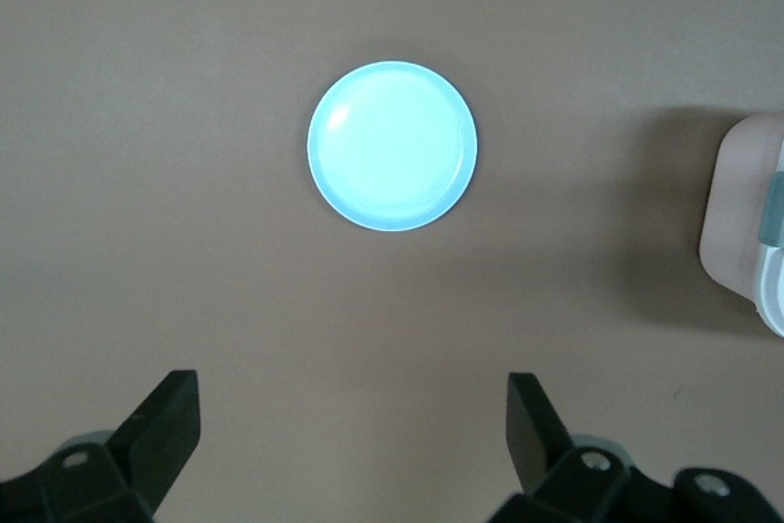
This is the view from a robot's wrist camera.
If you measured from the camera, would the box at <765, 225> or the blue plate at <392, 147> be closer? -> box
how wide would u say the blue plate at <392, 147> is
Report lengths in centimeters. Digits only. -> 18.8
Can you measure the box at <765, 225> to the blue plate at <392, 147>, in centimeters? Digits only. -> 36.0
